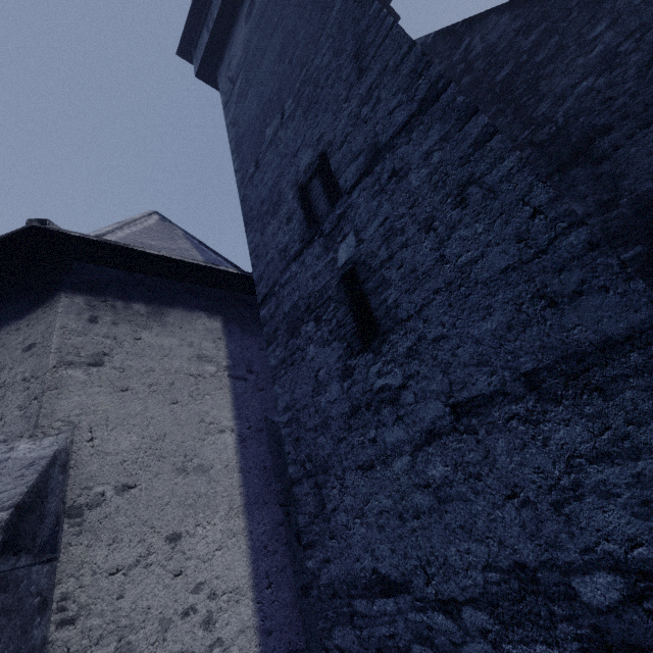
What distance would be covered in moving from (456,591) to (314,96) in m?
5.23

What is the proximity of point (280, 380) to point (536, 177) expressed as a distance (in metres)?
3.18

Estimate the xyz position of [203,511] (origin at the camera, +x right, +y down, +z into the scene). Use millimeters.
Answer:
(-1383, 2084, 3674)

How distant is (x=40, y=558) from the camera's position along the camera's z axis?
2.57 metres

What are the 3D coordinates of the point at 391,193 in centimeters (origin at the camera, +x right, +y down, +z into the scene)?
(59, -120, 295)

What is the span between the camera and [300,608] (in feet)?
12.2

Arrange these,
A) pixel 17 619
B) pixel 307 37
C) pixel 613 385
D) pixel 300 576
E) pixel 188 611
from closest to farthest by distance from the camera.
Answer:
1. pixel 613 385
2. pixel 17 619
3. pixel 188 611
4. pixel 300 576
5. pixel 307 37

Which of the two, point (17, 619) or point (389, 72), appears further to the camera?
point (389, 72)

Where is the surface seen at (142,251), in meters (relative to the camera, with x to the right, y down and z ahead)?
(-2.38, -0.97, 4.22)

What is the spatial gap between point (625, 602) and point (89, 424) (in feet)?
14.4

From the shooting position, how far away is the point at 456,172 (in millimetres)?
2451

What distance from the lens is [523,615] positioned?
1.78 m

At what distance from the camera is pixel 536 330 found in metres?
1.91

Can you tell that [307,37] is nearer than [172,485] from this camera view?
No

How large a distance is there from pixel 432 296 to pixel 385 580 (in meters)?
2.20

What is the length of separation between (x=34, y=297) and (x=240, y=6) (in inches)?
302

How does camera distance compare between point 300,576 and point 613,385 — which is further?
point 300,576

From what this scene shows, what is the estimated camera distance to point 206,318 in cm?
504

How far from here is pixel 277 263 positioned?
4473 mm

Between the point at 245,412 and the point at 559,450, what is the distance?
3.76 metres

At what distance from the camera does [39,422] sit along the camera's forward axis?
128 inches

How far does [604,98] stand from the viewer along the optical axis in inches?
151

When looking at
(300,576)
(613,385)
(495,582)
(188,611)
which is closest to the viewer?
(613,385)
